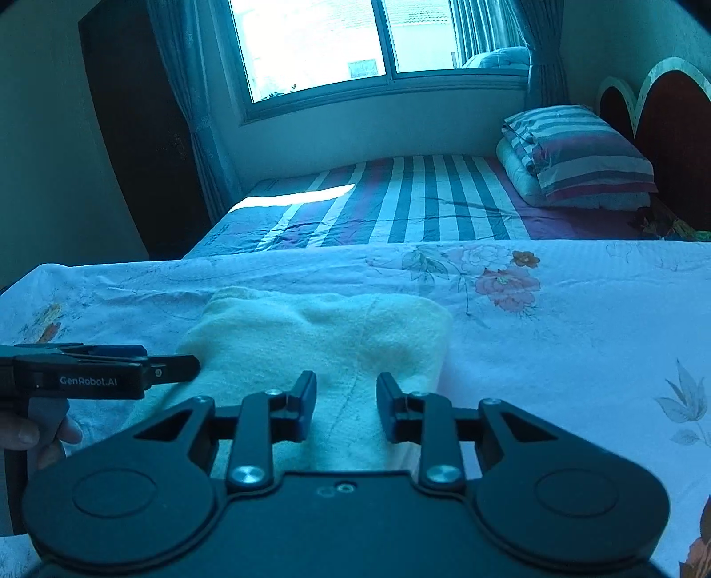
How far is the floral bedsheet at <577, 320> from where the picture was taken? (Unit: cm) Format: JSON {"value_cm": 22.1}
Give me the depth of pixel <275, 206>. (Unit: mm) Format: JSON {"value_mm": 1458}
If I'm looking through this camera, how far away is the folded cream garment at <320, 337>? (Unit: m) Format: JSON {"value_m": 0.211}
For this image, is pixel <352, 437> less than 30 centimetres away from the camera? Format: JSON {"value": true}
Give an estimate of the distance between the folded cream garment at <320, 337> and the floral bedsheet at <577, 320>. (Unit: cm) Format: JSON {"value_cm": 20.3}
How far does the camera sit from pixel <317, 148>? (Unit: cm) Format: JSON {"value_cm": 174.2}
